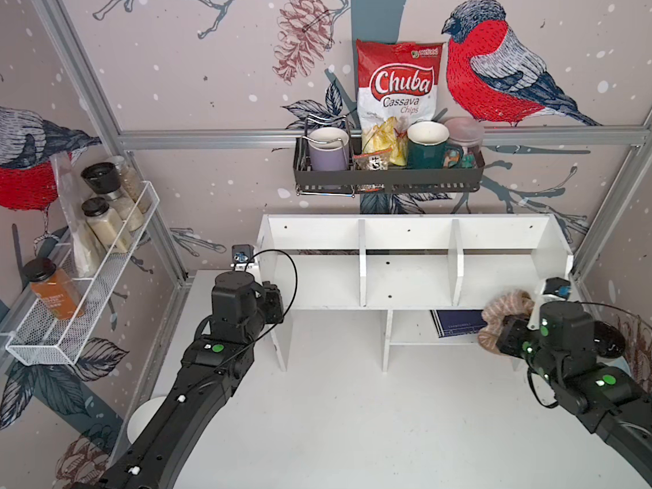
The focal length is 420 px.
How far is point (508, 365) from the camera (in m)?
1.031
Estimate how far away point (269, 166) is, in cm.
103.3
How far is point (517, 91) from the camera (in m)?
0.919
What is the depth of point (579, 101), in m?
0.924
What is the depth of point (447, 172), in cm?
87.8
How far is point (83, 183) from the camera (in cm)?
78.5
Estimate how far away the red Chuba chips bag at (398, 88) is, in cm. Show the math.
True size ~ 16.7 cm
Opposite edges: (357, 88), (438, 88)
Size in the image = 438 - 357 = 81 px
Depth = focal length * true size / size in the image = 420 * 16.7 / 81 = 86.6 cm
